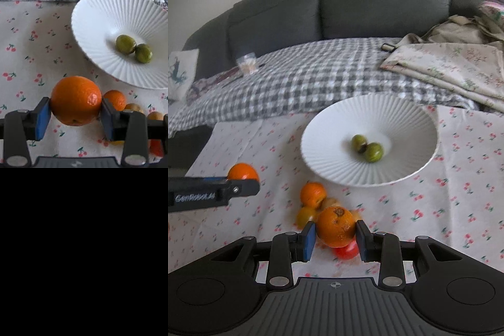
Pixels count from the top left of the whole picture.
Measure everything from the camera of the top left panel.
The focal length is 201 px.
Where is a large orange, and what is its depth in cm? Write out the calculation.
Location: (76, 100)
Endpoints: (50, 101), (101, 101)
Size in the image = 101 − 50 = 51 px
True size ≈ 3.5 cm
Depth = focal length × true size ÷ size in the image = 201 × 3.5 ÷ 51 = 13.8 cm
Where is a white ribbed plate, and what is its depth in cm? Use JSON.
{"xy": [132, 14], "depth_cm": 36.2}
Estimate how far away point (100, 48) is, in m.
0.292
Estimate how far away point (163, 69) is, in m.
0.287
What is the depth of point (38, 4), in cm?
35.8
